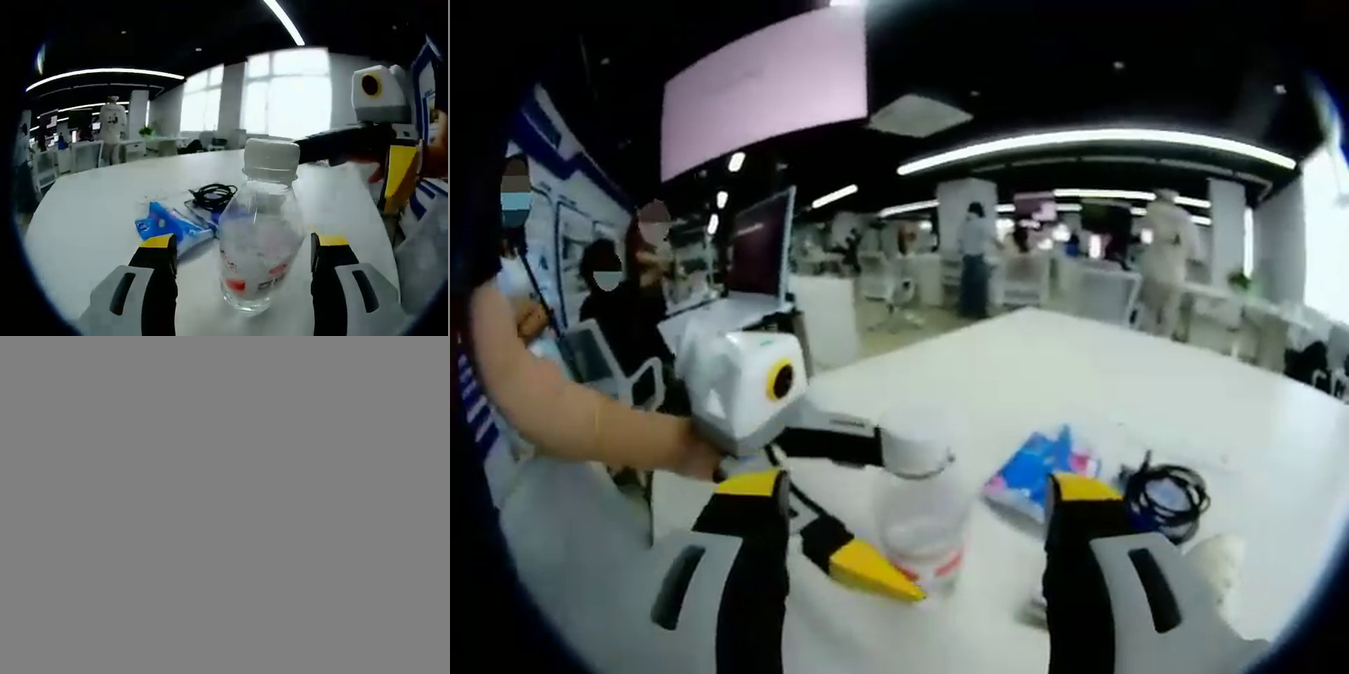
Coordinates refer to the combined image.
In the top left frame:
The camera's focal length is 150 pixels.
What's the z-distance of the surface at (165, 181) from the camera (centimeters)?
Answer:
roughly 48.3 cm
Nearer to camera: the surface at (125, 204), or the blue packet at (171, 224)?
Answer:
the blue packet at (171, 224)
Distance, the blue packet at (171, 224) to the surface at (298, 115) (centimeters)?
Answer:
roughly 250.1 cm
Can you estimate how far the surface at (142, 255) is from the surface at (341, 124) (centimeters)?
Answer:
roughly 251.9 cm
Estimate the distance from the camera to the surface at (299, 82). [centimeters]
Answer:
roughly 205.8 cm
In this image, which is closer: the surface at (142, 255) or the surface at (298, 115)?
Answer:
the surface at (142, 255)
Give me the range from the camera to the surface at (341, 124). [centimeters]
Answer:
roughly 181.7 cm
